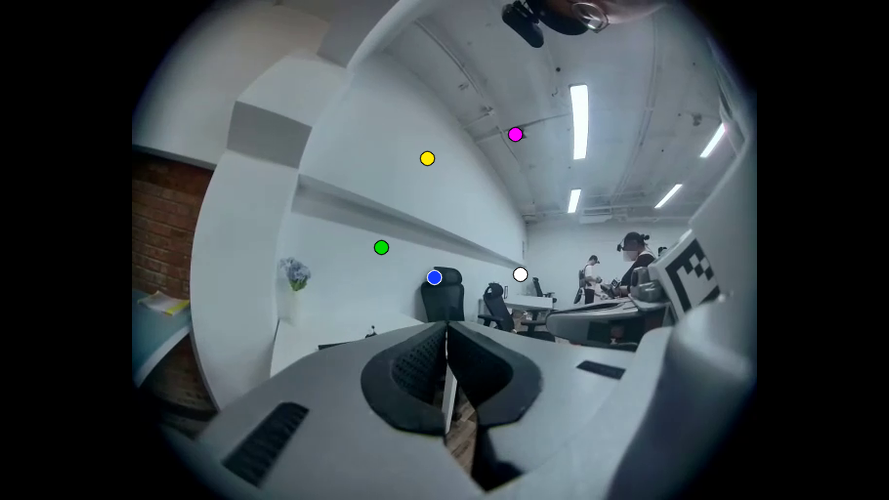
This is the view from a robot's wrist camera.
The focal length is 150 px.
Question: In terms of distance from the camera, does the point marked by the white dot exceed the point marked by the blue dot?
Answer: Yes.

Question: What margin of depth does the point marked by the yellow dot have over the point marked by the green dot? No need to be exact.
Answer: The gap is 0.2 m.

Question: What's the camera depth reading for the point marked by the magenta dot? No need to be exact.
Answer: Maybe 1.6 m.

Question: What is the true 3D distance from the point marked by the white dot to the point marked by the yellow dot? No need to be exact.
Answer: Around 4.3 m, point to point.

